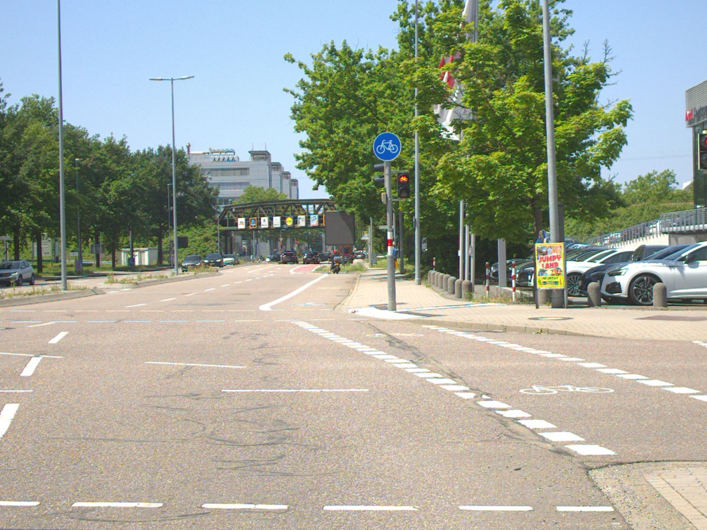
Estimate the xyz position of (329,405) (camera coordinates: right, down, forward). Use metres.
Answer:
(-0.22, 1.23, 13.71)

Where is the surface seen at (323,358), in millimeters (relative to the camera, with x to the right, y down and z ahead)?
(-368, 1141, 19270)

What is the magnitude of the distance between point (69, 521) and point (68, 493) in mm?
893

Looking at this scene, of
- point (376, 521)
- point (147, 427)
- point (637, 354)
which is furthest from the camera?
point (637, 354)

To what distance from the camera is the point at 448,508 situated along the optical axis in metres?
8.66

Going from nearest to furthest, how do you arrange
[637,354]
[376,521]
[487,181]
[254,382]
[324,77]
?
[376,521], [254,382], [637,354], [487,181], [324,77]

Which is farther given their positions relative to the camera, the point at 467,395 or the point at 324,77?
the point at 324,77

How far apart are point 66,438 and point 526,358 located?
8.38 m

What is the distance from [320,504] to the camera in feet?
28.8

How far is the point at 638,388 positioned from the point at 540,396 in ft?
3.96

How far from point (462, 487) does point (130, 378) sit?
778 centimetres

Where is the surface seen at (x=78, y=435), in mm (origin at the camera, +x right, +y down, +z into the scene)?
(-2074, 1277, 11814)

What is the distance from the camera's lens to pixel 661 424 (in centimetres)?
1228

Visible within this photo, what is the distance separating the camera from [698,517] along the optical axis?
8.27 metres

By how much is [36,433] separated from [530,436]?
3736 mm

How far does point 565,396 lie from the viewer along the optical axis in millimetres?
14317

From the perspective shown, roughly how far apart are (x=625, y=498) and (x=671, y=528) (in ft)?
3.06

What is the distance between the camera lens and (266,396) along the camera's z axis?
571 inches

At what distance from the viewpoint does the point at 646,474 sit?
9846 millimetres

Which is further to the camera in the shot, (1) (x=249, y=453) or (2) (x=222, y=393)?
(2) (x=222, y=393)

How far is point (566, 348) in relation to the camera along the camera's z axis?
20921mm

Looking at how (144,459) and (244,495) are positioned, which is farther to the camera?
(144,459)

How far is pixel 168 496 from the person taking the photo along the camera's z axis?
9.01 metres
